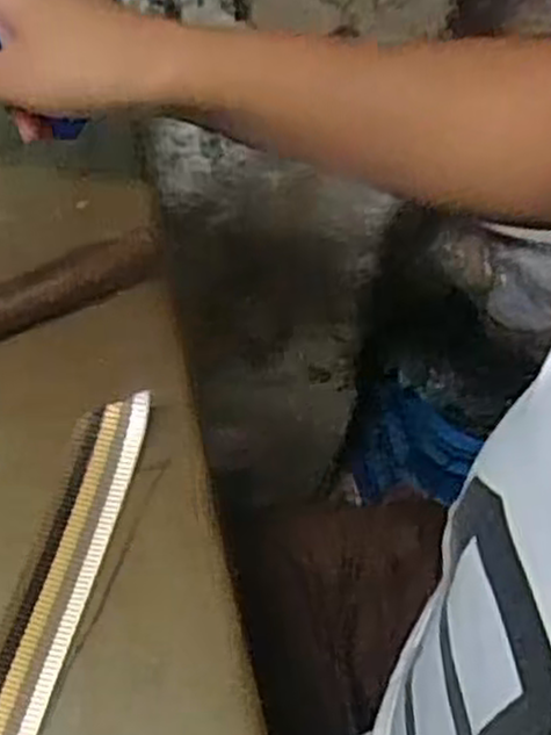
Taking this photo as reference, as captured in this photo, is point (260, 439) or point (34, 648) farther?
point (260, 439)

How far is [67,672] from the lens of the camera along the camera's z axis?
32.9 cm

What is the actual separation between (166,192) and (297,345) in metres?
0.232

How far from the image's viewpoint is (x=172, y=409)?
1.330ft

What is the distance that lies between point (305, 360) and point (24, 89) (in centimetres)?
50.6

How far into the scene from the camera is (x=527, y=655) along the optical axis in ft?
0.756

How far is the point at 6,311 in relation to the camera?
40.8cm

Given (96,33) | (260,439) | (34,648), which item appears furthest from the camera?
(260,439)

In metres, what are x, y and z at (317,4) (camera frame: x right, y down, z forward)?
(0.020, -0.209, 0.566)

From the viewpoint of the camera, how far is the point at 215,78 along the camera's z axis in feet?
1.336

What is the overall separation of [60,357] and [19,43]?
0.137 metres

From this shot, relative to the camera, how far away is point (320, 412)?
94.8cm

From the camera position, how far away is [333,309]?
2.699 ft

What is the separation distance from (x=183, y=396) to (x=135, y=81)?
139 mm

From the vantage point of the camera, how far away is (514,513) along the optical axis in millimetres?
241

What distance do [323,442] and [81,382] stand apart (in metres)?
0.604

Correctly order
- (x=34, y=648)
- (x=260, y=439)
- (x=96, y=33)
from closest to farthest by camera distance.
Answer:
1. (x=34, y=648)
2. (x=96, y=33)
3. (x=260, y=439)

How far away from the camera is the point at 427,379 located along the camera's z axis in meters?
0.884

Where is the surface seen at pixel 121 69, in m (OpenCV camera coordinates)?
(-0.069, -0.128, 0.400)

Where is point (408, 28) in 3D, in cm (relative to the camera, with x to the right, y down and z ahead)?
(7.7, -20.3, 59.9)

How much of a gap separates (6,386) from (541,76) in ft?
0.897

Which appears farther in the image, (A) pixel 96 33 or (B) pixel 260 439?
(B) pixel 260 439
